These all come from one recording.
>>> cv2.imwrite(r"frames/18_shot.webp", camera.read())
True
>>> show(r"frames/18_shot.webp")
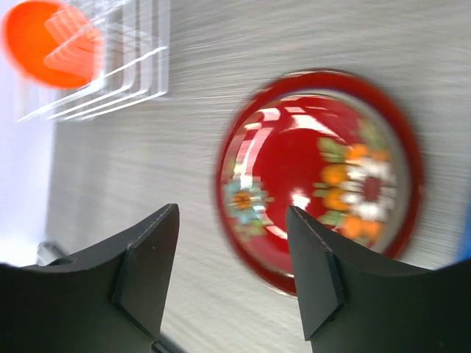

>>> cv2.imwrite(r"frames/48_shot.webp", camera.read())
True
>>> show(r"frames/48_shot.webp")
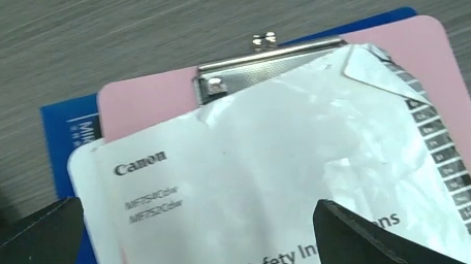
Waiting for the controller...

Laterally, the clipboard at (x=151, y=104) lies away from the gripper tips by 0.029 m to the left.
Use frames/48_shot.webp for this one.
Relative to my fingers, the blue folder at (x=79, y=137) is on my left.
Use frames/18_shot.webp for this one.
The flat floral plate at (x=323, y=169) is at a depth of 0.244 m.
